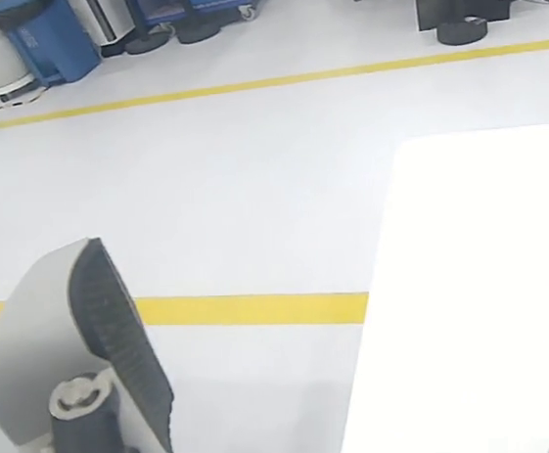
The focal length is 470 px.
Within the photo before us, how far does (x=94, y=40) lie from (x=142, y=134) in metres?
1.573

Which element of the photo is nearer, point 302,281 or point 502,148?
point 502,148

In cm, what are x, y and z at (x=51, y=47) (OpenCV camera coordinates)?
(-139.2, -112.3, 326.6)

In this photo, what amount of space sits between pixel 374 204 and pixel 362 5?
199.8cm

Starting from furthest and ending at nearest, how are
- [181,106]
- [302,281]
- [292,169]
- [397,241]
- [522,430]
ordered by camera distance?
[181,106], [292,169], [302,281], [397,241], [522,430]

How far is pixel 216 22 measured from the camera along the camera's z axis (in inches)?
135.13

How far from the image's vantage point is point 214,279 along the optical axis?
1479 mm

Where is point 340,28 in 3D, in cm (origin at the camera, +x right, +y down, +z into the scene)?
(38.3, -115.7, 278.4)

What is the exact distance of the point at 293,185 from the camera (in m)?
1.743

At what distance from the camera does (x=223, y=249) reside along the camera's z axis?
62.24 inches

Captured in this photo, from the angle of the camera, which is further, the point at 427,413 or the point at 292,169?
the point at 292,169

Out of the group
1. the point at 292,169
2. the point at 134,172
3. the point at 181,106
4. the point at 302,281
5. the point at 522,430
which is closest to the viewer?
the point at 522,430

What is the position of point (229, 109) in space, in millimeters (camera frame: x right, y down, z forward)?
(-208, -559, 2356)

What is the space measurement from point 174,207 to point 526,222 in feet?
5.131

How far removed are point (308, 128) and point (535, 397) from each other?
179.9 centimetres

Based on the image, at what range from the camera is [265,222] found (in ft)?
5.303

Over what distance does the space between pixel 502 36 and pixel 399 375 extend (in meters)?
2.358

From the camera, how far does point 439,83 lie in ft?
6.573

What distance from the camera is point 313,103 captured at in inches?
85.53

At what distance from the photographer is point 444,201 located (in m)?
0.484

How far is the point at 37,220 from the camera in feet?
6.815

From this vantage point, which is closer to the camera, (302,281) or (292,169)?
(302,281)

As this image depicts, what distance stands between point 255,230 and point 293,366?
57.7 cm
